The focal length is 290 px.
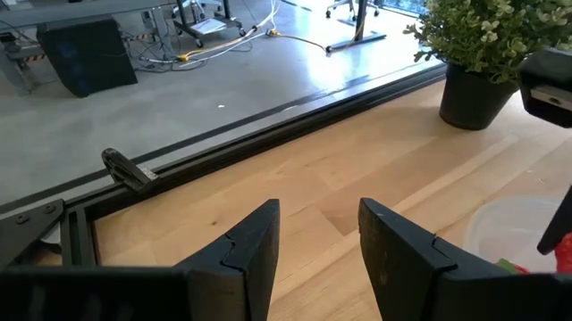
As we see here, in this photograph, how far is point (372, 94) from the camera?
0.437 m

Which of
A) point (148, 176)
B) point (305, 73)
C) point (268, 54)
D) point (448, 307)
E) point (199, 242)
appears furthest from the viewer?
point (268, 54)

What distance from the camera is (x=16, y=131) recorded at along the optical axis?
1.865m

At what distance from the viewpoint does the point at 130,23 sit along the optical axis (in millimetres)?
2798

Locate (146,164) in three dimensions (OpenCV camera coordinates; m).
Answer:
(-0.790, 0.008, 1.596)

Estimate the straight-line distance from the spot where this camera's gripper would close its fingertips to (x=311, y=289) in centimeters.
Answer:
14.1

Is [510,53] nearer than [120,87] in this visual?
Yes

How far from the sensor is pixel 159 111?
2.038m

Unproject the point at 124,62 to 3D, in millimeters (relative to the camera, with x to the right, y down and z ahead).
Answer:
(-1310, -802, 2290)

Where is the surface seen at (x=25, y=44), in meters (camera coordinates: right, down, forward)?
(-2.050, -0.928, 2.233)

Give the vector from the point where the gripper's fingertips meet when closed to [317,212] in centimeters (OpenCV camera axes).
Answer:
(1.8, 3.0, 17.4)

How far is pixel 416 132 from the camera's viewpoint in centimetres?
38.4

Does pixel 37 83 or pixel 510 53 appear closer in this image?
pixel 510 53

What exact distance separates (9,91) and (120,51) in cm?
95.6

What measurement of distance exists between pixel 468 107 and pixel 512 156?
7.8cm

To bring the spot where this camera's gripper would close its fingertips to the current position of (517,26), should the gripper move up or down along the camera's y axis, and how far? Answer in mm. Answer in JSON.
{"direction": "up", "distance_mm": 143}

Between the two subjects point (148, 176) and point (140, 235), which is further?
point (148, 176)

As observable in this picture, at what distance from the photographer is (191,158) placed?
1.052 ft

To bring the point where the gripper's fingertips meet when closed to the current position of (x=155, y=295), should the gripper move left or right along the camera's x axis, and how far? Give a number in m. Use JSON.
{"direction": "left", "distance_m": 0.027}

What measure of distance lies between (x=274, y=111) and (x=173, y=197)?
1.767 meters

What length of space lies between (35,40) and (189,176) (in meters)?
2.851

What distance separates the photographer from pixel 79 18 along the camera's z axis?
2110 millimetres

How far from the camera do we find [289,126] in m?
0.371

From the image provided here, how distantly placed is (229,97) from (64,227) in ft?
6.608

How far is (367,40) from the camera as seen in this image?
9.892 ft

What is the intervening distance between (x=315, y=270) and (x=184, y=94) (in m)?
2.216

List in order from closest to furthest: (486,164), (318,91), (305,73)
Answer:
(486,164) < (318,91) < (305,73)
